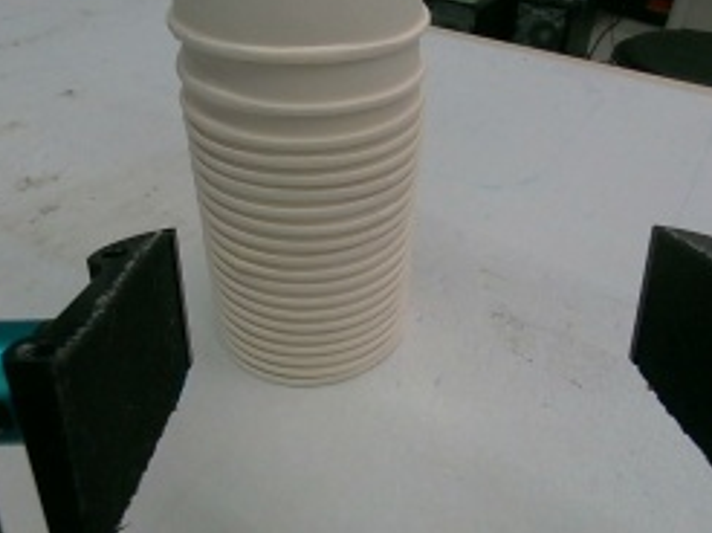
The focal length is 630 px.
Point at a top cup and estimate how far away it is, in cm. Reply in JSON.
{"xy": [296, 7], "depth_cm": 14.4}
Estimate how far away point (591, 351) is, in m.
0.237
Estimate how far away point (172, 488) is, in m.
0.189
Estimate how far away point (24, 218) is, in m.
0.296
